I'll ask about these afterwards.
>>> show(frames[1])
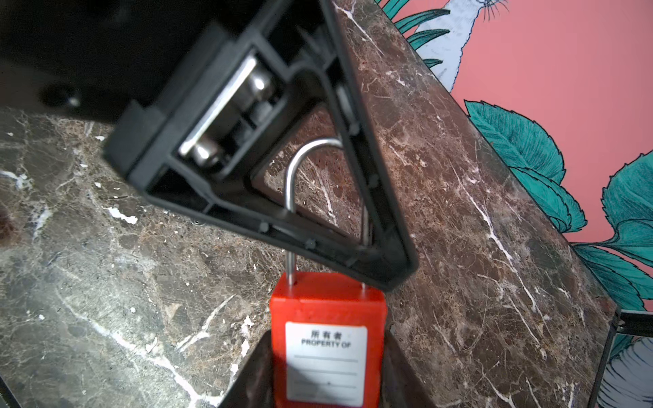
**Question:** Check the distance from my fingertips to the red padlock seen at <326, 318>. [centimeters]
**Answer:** 3 centimeters

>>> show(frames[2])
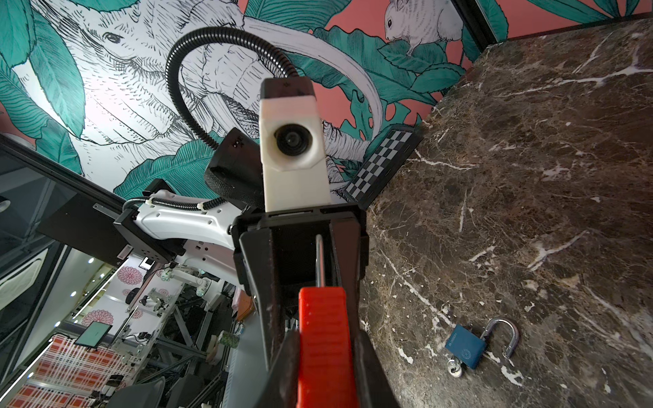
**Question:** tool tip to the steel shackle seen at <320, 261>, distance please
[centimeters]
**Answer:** 5 centimeters

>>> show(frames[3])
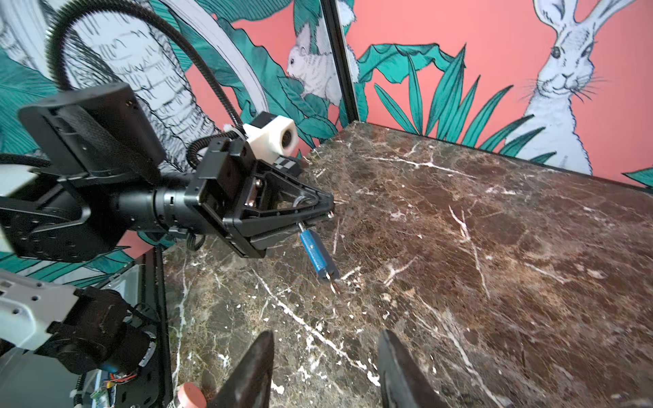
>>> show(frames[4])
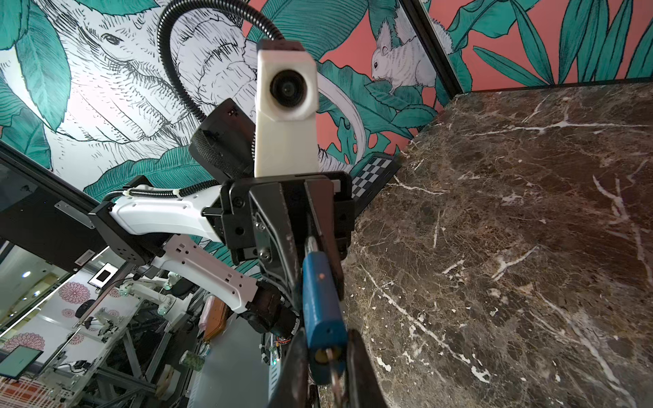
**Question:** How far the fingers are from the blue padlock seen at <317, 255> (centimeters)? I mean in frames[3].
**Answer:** 8 centimeters

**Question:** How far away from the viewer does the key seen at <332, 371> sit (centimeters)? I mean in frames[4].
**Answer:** 7 centimeters

